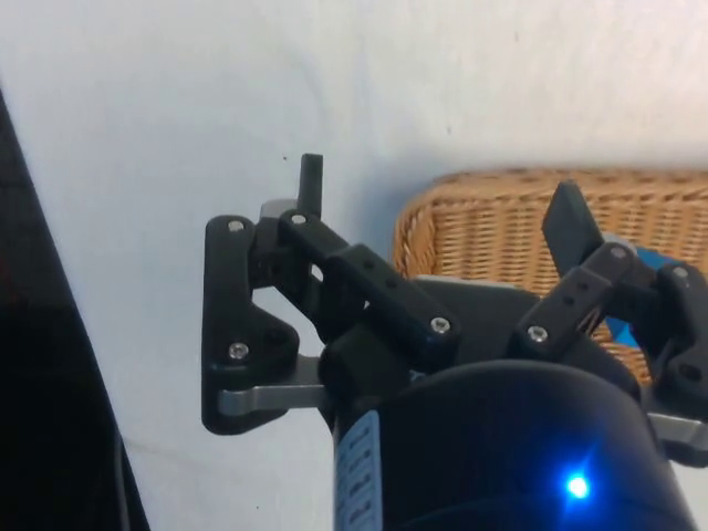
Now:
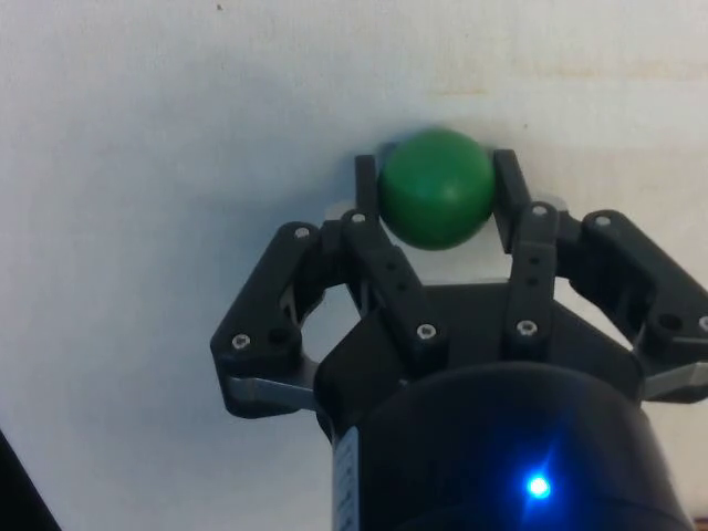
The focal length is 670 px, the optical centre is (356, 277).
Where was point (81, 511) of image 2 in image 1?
[52, 140]
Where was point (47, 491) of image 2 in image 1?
[22, 111]
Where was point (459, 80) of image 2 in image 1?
out of view
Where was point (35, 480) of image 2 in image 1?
[13, 96]
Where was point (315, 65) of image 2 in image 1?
out of view
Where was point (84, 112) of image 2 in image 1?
out of view
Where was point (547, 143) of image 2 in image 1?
out of view
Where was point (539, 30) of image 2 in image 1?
out of view
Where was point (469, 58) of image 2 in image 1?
out of view
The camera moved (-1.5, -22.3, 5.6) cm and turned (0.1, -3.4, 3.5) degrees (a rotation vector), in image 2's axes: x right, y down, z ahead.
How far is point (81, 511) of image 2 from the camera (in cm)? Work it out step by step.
Match in image 1: (52, 140)
Lens distortion: small
Without the rotation = (52, 140) rotated by (-0.1, 3.4, -3.5) degrees = (91, 162)
Parallax in y = 162 - 511 = -349 px
Pixels from centre = 162 - 277 = -115 px
Depth = (focal length · move down - pixels from centre · move ahead) / parallax = (670 · (-22.3) - (-115) · 5.6) / (-349) = (-14941 - (-644)) / (-349) = -14297 / (-349) = 41.0 cm
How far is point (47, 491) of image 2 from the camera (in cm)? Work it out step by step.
Match in image 1: (22, 111)
Lens distortion: small
Without the rotation = (22, 111) rotated by (-0.1, 3.4, -3.5) degrees = (61, 136)
Parallax in y = 136 - 491 = -355 px
Pixels from centre = 136 - 277 = -141 px
Depth = (focal length · move down - pixels from centre · move ahead) / parallax = (670 · (-22.3) - (-141) · 5.6) / (-355) = (-14941 - (-789.6)) / (-355) = -14151.4 / (-355) = 39.9 cm
